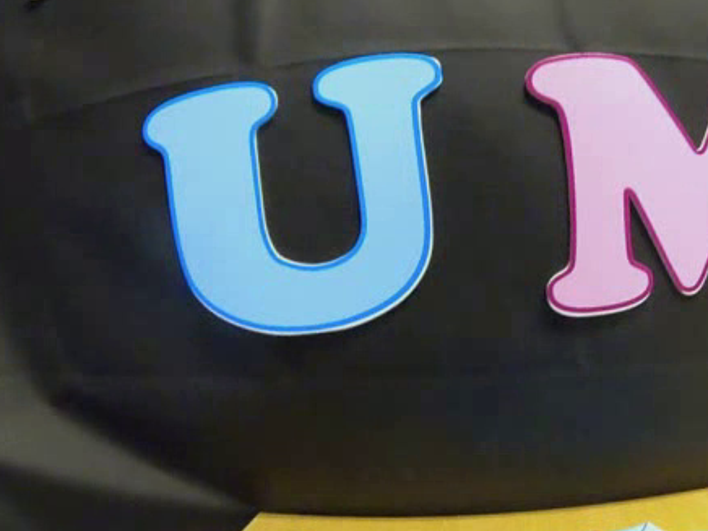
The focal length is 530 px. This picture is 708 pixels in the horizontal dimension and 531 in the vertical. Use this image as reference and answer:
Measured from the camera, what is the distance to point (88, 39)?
0.584m

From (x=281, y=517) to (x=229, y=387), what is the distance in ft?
0.905

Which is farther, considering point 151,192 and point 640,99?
point 151,192

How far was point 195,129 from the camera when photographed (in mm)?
560

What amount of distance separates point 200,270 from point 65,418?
349mm

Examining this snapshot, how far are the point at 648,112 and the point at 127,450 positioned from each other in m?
0.832

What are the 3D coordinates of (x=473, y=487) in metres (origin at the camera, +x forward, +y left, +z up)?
(0.603, -0.147, -0.328)

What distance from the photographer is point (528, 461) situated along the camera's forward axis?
57.5 cm

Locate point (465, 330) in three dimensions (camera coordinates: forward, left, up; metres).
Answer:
(0.545, -0.119, -0.079)

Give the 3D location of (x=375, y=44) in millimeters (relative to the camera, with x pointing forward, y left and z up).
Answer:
(523, -15, 275)

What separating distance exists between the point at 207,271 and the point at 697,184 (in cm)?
55.6

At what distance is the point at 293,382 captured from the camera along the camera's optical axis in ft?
1.973

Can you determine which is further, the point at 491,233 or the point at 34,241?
the point at 34,241

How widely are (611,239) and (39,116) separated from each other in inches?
29.31

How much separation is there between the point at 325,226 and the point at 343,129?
0.390 feet

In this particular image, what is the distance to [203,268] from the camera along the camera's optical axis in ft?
1.898

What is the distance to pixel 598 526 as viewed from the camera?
1.740ft

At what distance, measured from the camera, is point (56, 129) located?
596 millimetres

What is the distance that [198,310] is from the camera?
1.954 feet

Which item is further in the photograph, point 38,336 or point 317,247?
point 38,336

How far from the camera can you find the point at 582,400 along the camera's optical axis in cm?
53.6
